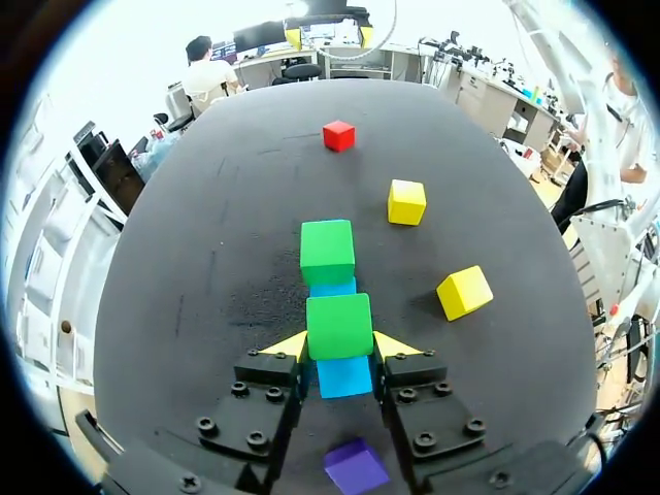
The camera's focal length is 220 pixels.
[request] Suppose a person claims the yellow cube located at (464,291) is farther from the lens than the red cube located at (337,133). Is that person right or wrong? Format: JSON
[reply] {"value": "wrong"}
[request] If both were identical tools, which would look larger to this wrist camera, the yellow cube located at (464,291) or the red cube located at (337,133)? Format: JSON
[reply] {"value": "the yellow cube"}
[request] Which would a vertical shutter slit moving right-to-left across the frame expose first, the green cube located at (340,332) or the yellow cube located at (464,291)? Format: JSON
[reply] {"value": "the yellow cube"}
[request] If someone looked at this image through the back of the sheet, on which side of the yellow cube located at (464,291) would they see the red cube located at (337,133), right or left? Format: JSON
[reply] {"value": "right"}
